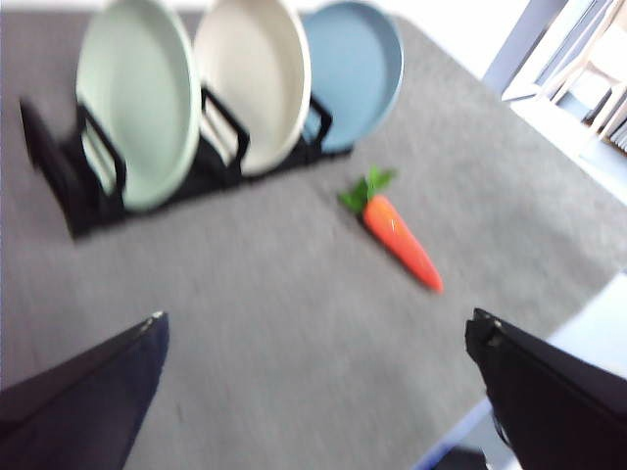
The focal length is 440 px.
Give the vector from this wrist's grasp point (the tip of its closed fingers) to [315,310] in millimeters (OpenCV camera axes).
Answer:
(-5, 55, 348)

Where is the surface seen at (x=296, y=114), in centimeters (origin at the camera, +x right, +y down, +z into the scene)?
(-2.7, -13.2, 48.1)

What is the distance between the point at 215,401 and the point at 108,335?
4.43 inches

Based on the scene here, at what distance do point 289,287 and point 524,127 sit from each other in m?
0.723

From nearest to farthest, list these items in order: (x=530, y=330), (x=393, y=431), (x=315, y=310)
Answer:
(x=393, y=431) < (x=315, y=310) < (x=530, y=330)

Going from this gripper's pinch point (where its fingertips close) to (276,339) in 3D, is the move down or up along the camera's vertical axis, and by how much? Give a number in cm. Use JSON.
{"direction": "down", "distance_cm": 7.7}

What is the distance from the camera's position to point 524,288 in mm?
623

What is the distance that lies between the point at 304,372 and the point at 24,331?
24.7 cm

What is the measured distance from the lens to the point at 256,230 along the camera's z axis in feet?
1.741

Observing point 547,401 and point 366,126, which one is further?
point 366,126

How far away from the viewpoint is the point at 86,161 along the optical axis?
1.561 ft

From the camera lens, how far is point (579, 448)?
0.286 feet

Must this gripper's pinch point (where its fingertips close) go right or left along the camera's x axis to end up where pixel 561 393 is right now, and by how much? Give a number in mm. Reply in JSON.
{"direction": "right", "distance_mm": 49}

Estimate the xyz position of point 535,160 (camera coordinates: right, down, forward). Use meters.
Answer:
(0.423, -0.149, 0.882)

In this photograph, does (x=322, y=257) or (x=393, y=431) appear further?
(x=322, y=257)

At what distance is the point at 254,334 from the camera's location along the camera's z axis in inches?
17.36

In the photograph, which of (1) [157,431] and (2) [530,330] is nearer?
(1) [157,431]

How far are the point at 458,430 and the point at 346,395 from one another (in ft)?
0.392

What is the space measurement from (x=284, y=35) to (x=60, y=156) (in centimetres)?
25.9

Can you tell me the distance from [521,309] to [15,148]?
64.5 cm

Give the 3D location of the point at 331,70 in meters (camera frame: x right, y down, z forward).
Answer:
(0.015, -0.237, 0.642)

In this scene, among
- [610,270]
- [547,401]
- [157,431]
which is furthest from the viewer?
[610,270]

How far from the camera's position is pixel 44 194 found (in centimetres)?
47.2

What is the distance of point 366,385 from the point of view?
1.459ft

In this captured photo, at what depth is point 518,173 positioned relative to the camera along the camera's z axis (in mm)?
826

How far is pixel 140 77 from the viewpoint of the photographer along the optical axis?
476 mm

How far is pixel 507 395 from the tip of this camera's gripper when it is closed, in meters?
0.053
